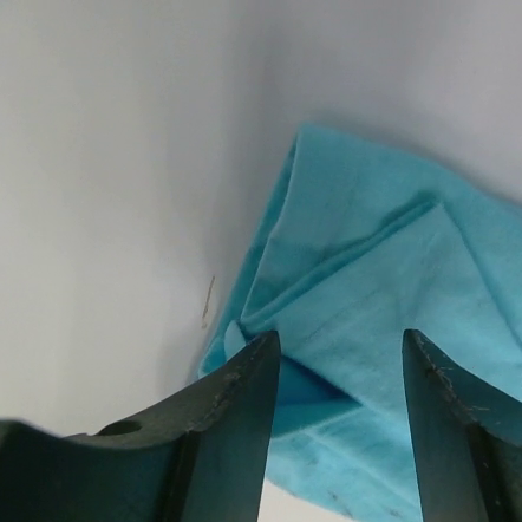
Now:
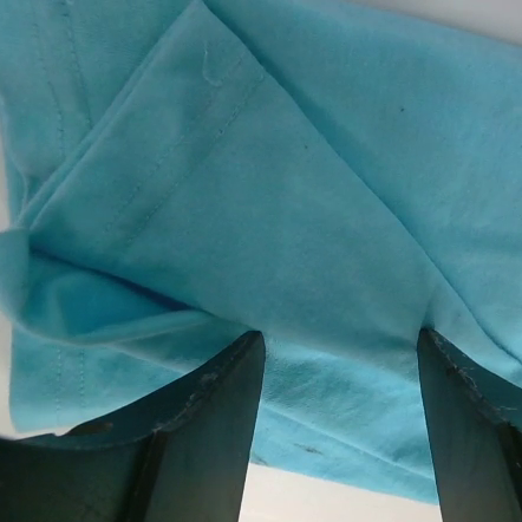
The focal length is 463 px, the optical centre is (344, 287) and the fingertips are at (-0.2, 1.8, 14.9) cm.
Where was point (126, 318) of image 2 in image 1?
[303, 399]
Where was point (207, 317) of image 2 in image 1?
[359, 405]
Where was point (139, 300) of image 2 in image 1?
[315, 389]
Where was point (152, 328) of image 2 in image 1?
[320, 413]
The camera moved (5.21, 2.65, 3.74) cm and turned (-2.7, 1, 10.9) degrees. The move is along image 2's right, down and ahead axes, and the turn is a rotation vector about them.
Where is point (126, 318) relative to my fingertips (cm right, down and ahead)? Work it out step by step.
In image 1: (303, 399)
Lens distortion: small
Corrected for the turn = (303, 399) rotated by (2.7, -1, -10.9) degrees = (315, 383)
Parallax in x = 315 − 126 = 189 px
Pixels from centre = 315 − 344 = -29 px
Depth = (focal length × move right − pixels from centre × move ahead) ÷ parallax = (463 × 5.21 − (-29) × 3.74) ÷ 189 = (2412.23 − (-108.46)) ÷ 189 = 2520.69 ÷ 189 = 13.3 cm
Right of the camera = (x − centre x) × depth ÷ focal length = (126 − 344) × 13.3 ÷ 463 = -6.3 cm
Down from the camera = (y − centre y) × depth ÷ focal length = (318 − 287) × 13.3 ÷ 463 = 0.9 cm
From the fingertips = (right, down, depth) − fingertips = (-6.3, 0.9, 13.3) − (-0.2, 1.8, 14.9) = (-6.1, -0.9, -1.6) cm
Would the fingertips close on that exact spot? no
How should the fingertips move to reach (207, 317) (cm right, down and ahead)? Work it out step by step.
In image 1: (359, 405)
Lens distortion: small
Corrected for the turn = (359, 405) rotated by (2.7, -1, -10.9) degrees = (371, 378)
Parallax in x = 371 − 207 = 164 px
Pixels from centre = 371 − 344 = 27 px
Depth = (focal length × move right − pixels from centre × move ahead) ÷ parallax = (463 × 5.21 − 27 × 3.74) ÷ 164 = (2412.23 − 100.98) ÷ 164 = 2311.25 ÷ 164 = 14.1 cm
Right of the camera = (x − centre x) × depth ÷ focal length = (207 − 344) × 14.1 ÷ 463 = -4.2 cm
Down from the camera = (y − centre y) × depth ÷ focal length = (317 − 287) × 14.1 ÷ 463 = 0.9 cm
From the fingertips = (right, down, depth) − fingertips = (-4.2, 0.9, 14.1) − (-0.2, 1.8, 14.9) = (-4.0, -0.9, -0.8) cm
Would the fingertips close on that exact spot? maybe
